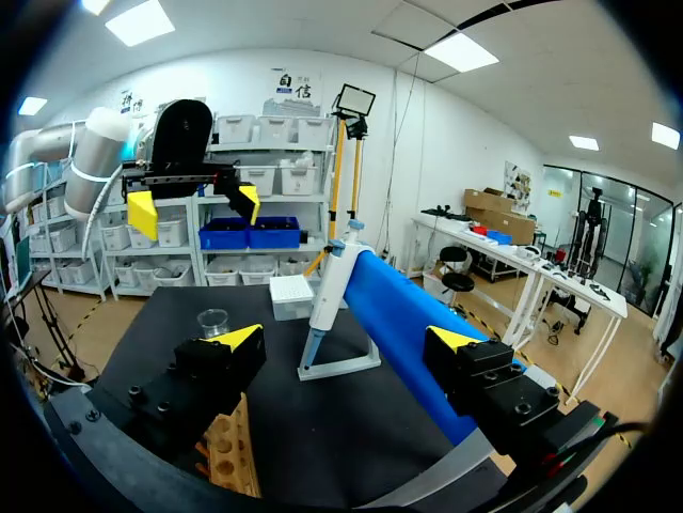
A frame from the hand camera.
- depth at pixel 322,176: 7.1 ft
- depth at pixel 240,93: 5.6 ft
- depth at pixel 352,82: 6.6 ft
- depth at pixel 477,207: 8.9 ft
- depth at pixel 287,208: 7.4 ft
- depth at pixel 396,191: 8.5 ft
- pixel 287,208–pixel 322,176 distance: 1.6 ft
